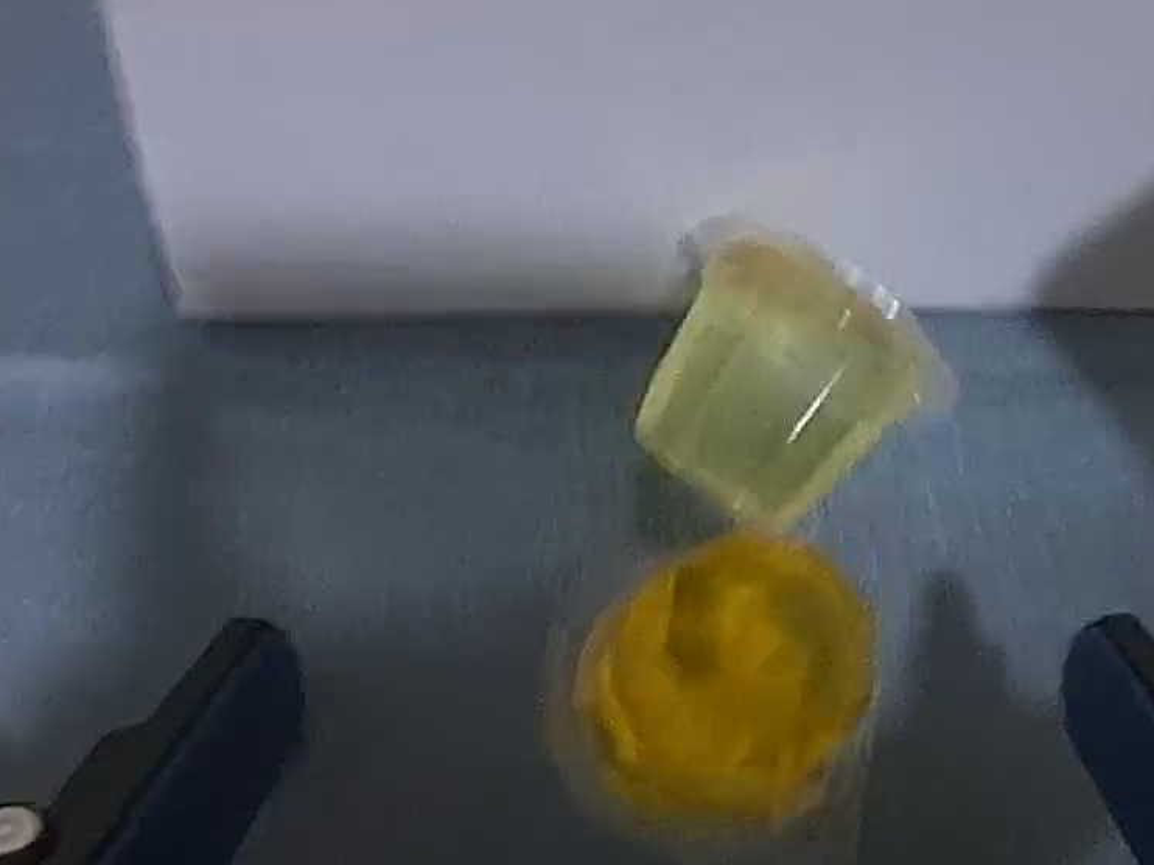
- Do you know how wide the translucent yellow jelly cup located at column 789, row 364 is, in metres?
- approximately 0.03 metres
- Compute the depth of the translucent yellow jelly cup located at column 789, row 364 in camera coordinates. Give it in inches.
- approximately 5 inches
